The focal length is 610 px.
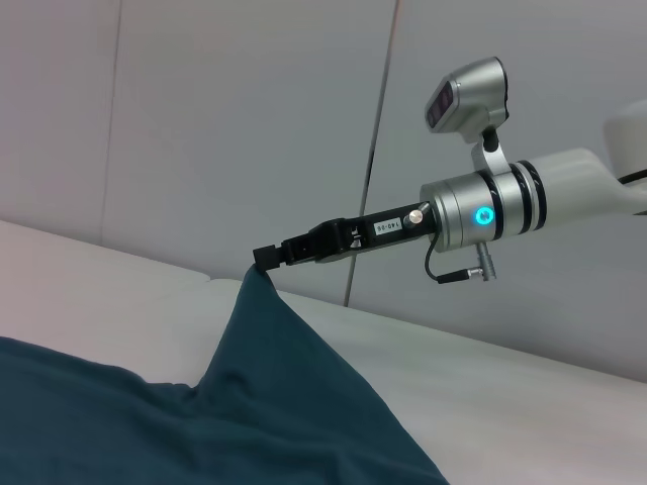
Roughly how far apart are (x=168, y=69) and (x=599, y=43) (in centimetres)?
54.0

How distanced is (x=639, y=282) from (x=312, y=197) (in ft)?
1.313

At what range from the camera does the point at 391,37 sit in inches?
29.69

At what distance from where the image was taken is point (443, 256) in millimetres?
770

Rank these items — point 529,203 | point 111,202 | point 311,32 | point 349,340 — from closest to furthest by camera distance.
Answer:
point 529,203
point 349,340
point 311,32
point 111,202

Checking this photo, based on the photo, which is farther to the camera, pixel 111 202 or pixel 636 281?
pixel 111 202

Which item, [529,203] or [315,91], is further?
[315,91]

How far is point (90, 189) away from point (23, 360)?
0.467 meters

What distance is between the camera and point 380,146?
2.540ft

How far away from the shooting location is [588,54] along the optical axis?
27.32 inches

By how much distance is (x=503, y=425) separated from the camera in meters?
0.526

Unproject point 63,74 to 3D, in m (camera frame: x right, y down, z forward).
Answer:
(-0.364, -0.250, 0.897)

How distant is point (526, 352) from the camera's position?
75.0cm

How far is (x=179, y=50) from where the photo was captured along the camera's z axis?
0.839 metres

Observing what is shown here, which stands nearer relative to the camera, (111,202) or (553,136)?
(553,136)

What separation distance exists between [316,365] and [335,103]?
0.419 m

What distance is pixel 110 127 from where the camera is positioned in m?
0.887

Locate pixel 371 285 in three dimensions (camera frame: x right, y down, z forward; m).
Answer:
(0.072, 0.050, 0.801)

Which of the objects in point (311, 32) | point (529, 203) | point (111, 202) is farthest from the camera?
point (111, 202)

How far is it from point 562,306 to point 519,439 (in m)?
0.276

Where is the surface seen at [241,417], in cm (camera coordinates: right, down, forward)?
(-5.3, 12.2, 44.0)

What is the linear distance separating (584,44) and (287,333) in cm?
48.6

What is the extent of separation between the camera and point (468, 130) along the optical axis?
1.623 ft
